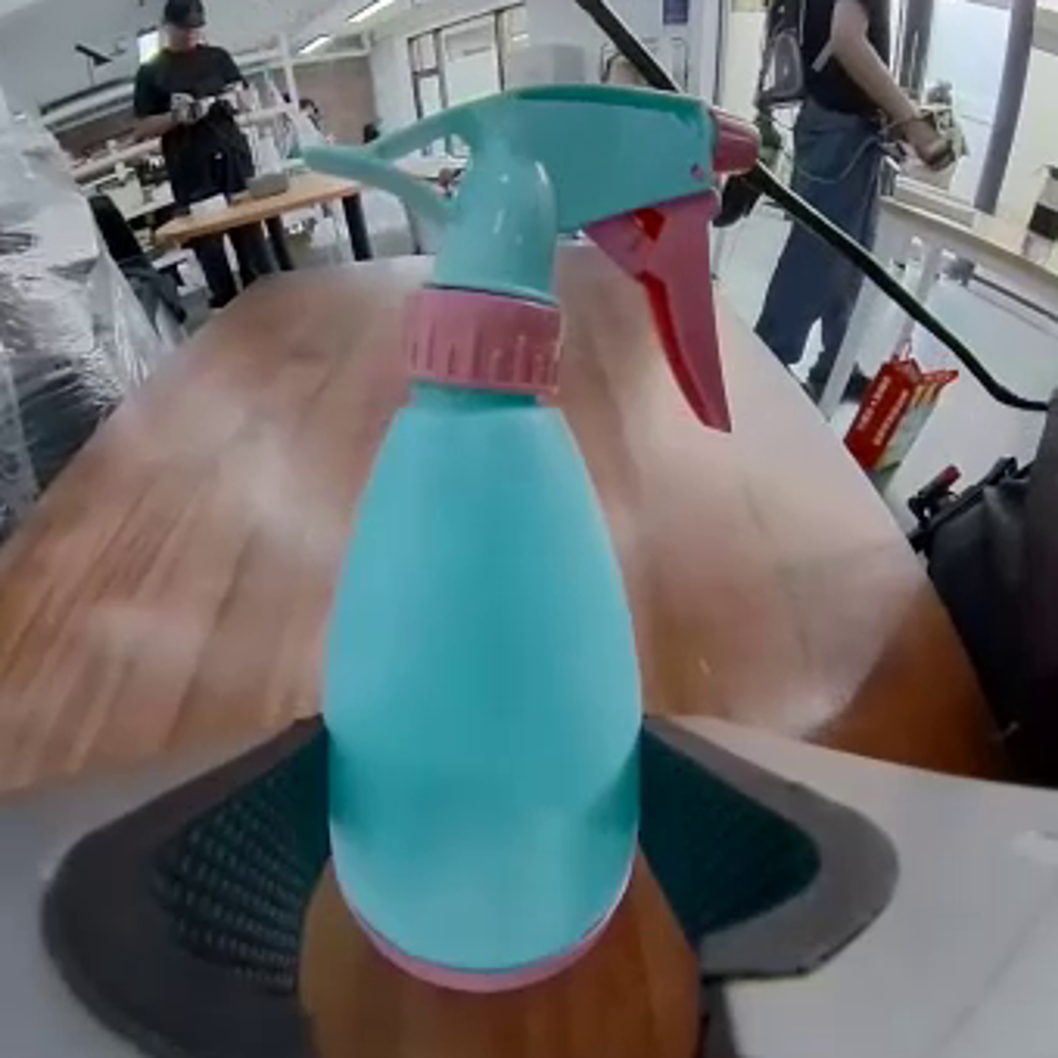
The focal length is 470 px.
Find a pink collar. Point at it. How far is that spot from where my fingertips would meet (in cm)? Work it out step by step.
Where the fingertips would meet: at (515, 713), depth ≈ 11.0 cm
Pink collar: at (480, 343), depth ≈ 7.2 cm
Ahead = object depth - fingertip depth = 7.2 - 11.0 = -3.8 cm
Right of the fingertips ≈ -0.8 cm
Down from the fingertips ≈ -7.8 cm
Total distance = √(ahead² + right² + down²) = √((-3.8)² + (-0.8)² + (-7.8)²) = 8.7 cm
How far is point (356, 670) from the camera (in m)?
0.079
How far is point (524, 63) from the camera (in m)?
3.576
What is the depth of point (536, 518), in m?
0.074
